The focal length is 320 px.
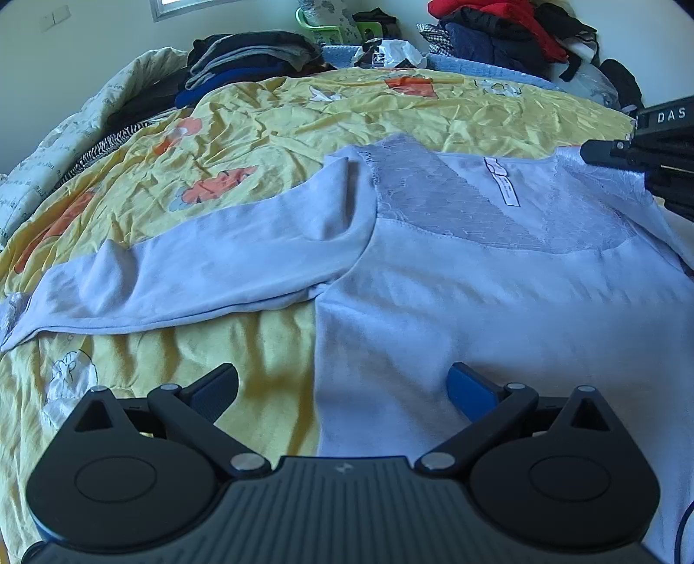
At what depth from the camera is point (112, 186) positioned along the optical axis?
351mm

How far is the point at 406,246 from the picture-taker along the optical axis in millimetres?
203

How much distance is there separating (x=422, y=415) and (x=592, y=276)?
159mm

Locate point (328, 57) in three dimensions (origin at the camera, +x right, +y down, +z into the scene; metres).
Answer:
(-0.051, -0.773, 0.885)

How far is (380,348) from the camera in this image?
0.536 ft

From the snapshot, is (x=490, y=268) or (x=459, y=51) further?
(x=459, y=51)

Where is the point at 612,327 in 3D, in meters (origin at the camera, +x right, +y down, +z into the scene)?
(0.170, 0.025, 0.152)

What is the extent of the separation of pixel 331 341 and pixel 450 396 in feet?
0.22

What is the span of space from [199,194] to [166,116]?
51.4 cm

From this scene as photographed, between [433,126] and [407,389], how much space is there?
328 millimetres

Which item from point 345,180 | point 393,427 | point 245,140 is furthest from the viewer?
point 245,140

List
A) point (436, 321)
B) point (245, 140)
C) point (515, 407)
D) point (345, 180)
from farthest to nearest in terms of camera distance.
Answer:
1. point (245, 140)
2. point (345, 180)
3. point (436, 321)
4. point (515, 407)

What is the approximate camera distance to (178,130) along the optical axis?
1.312 ft

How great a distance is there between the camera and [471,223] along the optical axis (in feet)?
0.72

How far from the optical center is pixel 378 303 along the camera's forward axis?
6.87 inches

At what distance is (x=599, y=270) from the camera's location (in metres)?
0.18

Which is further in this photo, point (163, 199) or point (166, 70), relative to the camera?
point (166, 70)

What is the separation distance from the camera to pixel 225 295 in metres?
0.19

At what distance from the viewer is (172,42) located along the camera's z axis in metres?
1.28

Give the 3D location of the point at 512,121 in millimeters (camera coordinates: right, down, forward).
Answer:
(236, -233, 365)

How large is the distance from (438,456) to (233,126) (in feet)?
1.48

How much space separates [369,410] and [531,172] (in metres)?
0.27

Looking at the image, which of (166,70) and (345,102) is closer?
(345,102)
